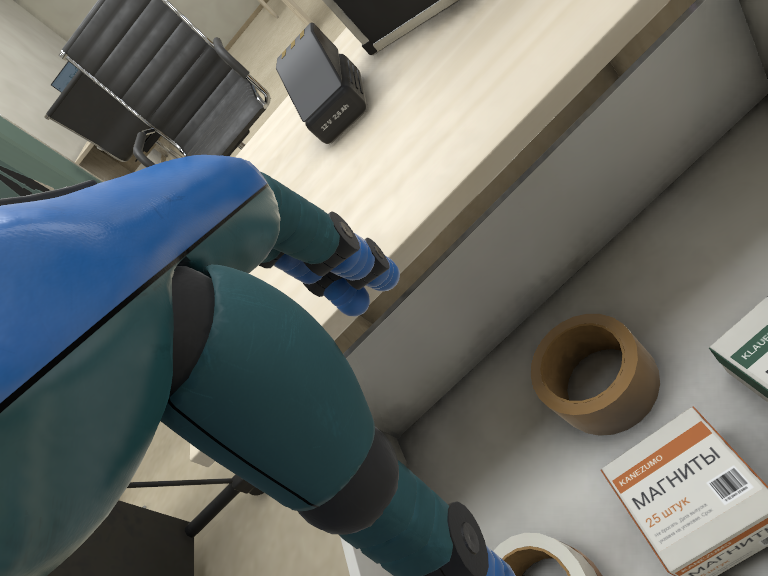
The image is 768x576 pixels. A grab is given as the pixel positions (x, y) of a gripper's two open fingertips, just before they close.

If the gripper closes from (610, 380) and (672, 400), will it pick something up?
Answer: Yes

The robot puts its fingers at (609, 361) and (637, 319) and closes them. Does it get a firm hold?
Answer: Yes

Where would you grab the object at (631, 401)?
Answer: [[614, 359], [645, 330]]

